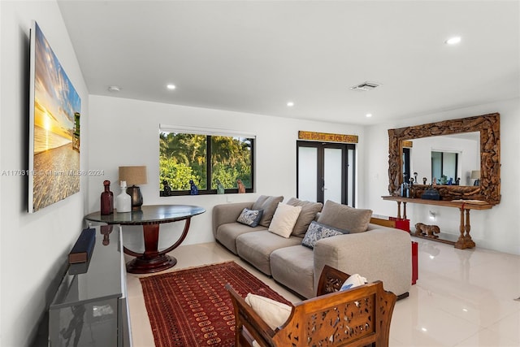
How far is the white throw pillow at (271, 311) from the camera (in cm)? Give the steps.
Endpoints: (244, 300), (289, 316)
Physical size ≈ 22.6 cm
Apparent size = √((289 - 244)² + (316 - 300)²) = 48 px
Focal length ≈ 270 px
Distance = focal length × physical size / apparent size = 270 × 22.6 / 48 = 127.1 cm
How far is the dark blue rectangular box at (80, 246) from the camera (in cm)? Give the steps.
Endpoints: (94, 228), (73, 264)
Physical size ≈ 27.2 cm
Apparent size = √((94 - 73)² + (264 - 228)²) = 42 px
Distance = focal length × physical size / apparent size = 270 × 27.2 / 42 = 174.9 cm
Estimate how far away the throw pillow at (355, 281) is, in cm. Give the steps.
Endpoints: (339, 289), (367, 281)
Physical size ≈ 15.5 cm
Apparent size = √((367 - 339)² + (289 - 281)²) = 29 px
Distance = focal length × physical size / apparent size = 270 × 15.5 / 29 = 144.3 cm
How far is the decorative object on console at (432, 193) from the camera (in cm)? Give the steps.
Endpoints: (421, 195), (440, 195)
Physical size ≈ 35.6 cm
Apparent size = 440 - 421 = 19 px
Distance = focal length × physical size / apparent size = 270 × 35.6 / 19 = 505.9 cm
